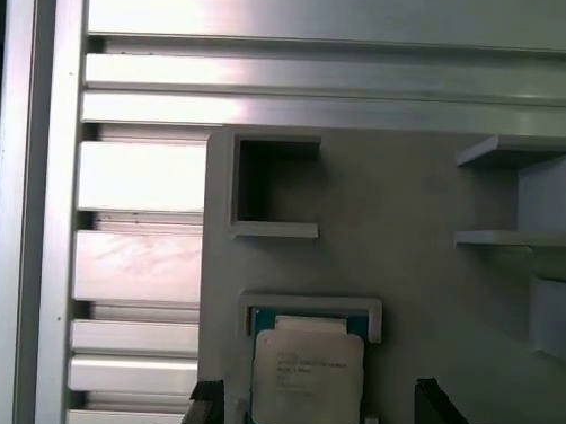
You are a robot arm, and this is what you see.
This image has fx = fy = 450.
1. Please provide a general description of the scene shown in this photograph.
A grey fixture with raised, bracket-shaped holders rests on a ribbed, silver metallic surface. One holder near the bottom contains a computer processor with a metal lid and blue-green edges, while another to its upper left is empty. Dark gripper tips are visible along the bottom edge of the view.
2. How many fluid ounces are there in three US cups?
Three US cups contain 24 US fluid ounces.
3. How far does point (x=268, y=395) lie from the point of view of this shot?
approximately 17.5 cm
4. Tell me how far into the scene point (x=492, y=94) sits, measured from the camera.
approximately 20.0 cm
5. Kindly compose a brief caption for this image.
Processor in a grey holder, viewed from above
